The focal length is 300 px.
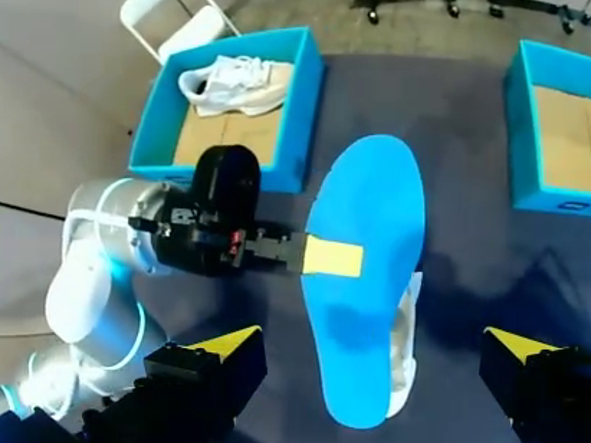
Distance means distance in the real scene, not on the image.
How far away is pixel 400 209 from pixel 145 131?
61.8 centimetres

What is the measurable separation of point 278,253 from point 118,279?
0.21 metres

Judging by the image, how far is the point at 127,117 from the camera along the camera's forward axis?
62.65 inches

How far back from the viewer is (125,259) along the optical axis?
27.6 cm

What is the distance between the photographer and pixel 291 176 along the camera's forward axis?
536 mm

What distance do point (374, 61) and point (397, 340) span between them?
1.870ft

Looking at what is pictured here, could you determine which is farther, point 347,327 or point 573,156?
point 573,156

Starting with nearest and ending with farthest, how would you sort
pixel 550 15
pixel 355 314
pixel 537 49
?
pixel 355 314 → pixel 537 49 → pixel 550 15

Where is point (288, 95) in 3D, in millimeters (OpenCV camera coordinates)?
(-20, -210, 482)

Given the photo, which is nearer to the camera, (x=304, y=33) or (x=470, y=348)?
(x=470, y=348)

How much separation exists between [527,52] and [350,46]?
130.3 centimetres

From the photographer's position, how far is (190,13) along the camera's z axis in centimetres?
160.7

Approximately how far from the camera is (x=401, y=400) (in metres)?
0.43

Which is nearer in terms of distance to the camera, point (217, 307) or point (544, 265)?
point (544, 265)

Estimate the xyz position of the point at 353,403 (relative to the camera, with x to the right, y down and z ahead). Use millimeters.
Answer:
(43, 165, 237)

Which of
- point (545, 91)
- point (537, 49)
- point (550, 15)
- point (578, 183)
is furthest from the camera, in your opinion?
point (550, 15)

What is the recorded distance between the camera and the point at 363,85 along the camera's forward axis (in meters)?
0.59

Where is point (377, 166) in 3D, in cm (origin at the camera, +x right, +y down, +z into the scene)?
(6.1, -4.2, 22.1)

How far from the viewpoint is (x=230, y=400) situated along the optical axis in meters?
0.08

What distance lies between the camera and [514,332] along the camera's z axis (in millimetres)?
421

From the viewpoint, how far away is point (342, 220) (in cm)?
22.1

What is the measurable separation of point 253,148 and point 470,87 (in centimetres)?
48.6

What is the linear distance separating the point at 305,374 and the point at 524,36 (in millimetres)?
2011
